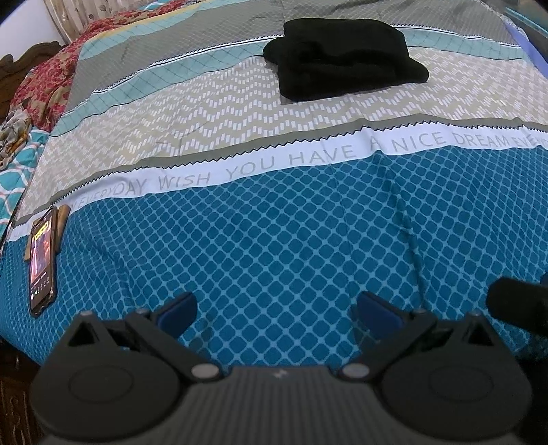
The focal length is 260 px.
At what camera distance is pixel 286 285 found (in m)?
0.184

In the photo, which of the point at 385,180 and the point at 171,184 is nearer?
the point at 385,180

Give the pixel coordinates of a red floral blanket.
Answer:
(51, 79)

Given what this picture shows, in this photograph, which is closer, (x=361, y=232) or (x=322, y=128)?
(x=361, y=232)

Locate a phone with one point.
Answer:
(42, 263)

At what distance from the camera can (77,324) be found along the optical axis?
6.9 cm

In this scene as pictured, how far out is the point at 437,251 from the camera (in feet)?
0.556

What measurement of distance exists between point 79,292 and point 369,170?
1.046 feet

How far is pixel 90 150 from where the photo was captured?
1.167ft

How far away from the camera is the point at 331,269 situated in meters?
0.184

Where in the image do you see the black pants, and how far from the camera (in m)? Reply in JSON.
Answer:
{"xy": [346, 59], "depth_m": 0.256}

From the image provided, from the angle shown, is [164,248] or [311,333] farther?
[164,248]

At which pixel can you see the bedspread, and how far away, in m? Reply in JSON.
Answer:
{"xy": [274, 239], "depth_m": 0.204}

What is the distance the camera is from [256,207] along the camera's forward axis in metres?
0.223

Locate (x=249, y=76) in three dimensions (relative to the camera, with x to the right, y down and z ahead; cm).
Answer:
(-5.3, -26.8, 36.9)

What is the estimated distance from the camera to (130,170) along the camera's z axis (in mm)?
276

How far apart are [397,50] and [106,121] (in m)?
0.556

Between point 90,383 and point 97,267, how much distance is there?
0.741ft

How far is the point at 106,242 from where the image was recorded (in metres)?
0.228

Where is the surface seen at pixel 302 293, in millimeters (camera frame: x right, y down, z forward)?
(16, 41, 179)

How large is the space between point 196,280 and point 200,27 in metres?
0.604
